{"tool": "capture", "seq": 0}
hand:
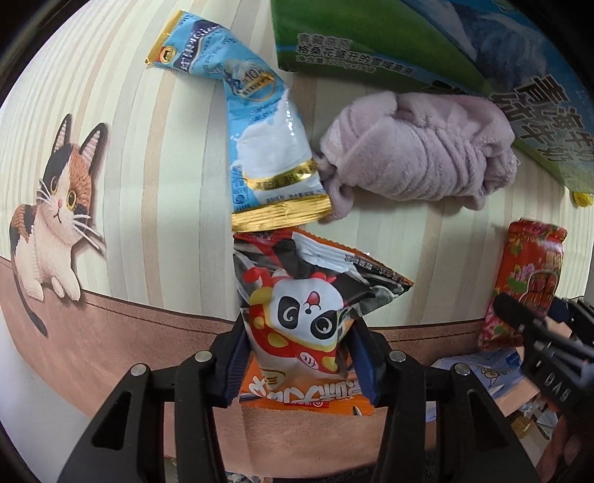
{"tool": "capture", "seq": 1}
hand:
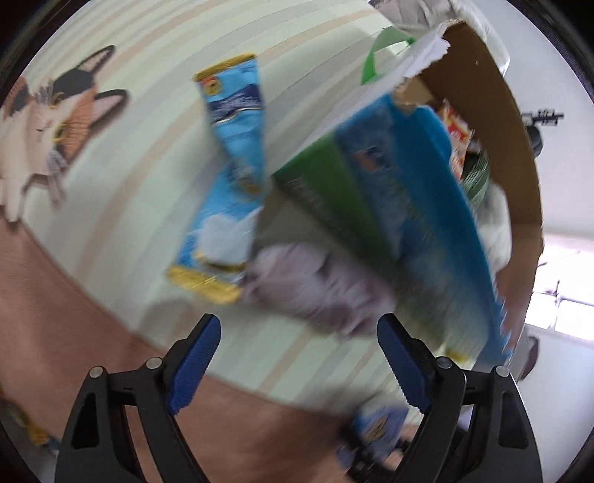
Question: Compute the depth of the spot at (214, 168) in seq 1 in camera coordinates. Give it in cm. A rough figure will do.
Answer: 14 cm

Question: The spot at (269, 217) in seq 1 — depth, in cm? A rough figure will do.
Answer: 16 cm

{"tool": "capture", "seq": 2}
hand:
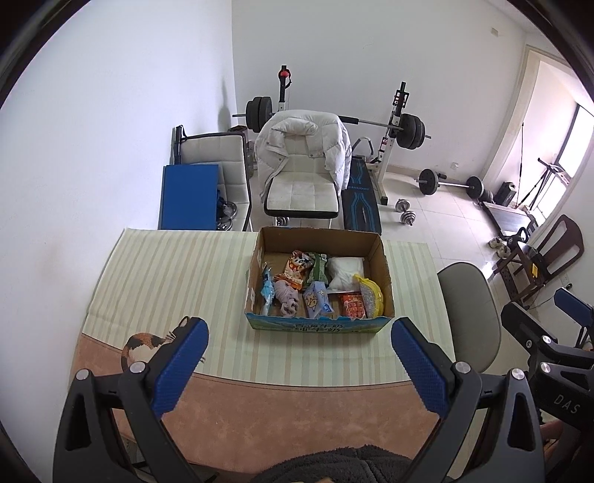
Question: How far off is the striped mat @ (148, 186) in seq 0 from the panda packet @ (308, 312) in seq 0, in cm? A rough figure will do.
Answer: 12 cm

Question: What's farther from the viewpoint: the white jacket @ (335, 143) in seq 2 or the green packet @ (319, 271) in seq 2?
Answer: The white jacket

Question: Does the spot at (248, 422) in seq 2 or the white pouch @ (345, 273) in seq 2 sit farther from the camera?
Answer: The white pouch @ (345, 273) in seq 2

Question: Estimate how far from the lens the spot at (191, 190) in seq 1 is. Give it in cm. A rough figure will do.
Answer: 14 cm

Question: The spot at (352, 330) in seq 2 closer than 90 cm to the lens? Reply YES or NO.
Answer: YES

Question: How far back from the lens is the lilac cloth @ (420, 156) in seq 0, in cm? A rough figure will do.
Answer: 8 cm

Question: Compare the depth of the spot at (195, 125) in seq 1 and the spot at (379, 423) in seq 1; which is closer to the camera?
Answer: The spot at (195, 125) in seq 1

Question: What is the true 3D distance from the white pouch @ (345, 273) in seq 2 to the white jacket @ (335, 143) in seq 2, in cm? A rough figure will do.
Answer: 103 cm

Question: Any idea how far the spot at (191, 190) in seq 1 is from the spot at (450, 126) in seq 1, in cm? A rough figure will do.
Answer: 28 cm

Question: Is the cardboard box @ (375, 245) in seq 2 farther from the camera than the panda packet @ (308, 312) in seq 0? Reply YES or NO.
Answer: YES

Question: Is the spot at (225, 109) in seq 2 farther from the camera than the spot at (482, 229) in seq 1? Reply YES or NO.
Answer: YES

